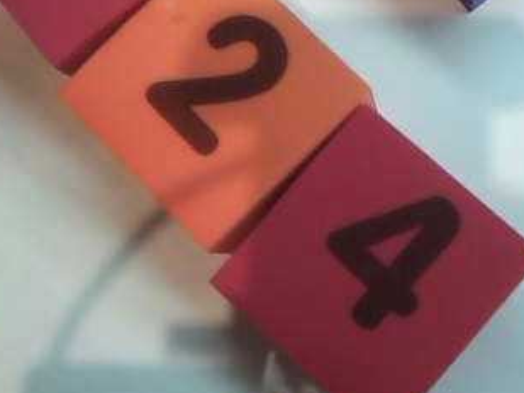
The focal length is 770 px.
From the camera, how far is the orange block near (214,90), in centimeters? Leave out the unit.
17.0
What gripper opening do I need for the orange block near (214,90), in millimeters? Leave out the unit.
51
